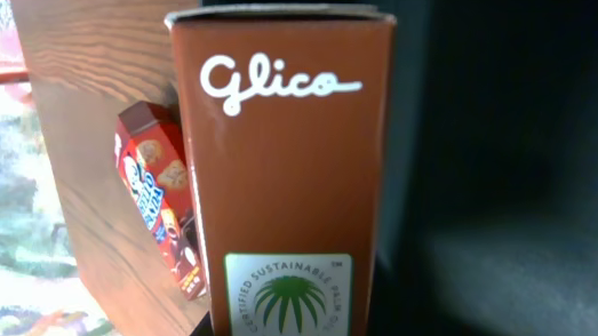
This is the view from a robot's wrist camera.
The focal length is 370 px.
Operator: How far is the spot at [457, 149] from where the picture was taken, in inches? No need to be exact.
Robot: 6 in
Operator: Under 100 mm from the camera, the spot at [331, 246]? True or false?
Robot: true
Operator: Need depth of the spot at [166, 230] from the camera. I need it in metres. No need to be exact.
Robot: 0.27 m
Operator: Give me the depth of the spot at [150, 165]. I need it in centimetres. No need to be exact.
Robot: 26 cm
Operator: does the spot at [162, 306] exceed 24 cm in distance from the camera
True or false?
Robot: true
